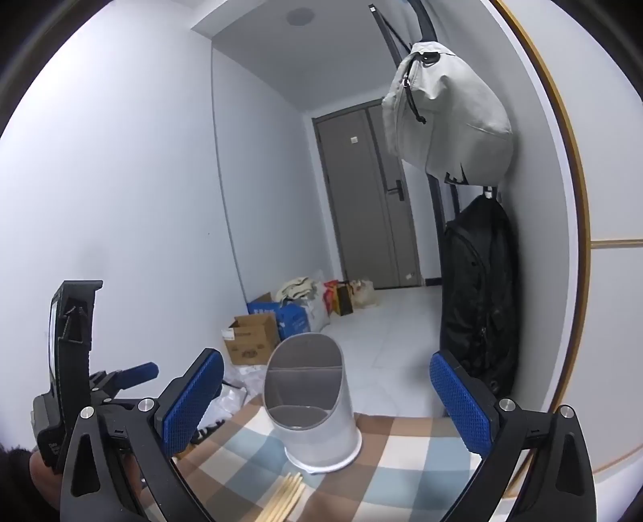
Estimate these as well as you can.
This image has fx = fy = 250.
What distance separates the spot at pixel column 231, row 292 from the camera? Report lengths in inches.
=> 53.9
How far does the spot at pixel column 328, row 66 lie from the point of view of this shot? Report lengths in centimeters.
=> 209.2
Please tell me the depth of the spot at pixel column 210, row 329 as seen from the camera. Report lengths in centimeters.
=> 119.4
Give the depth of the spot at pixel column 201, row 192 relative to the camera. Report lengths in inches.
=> 46.8
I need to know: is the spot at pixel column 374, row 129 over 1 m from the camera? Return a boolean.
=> true
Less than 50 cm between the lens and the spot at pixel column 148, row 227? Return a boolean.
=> false
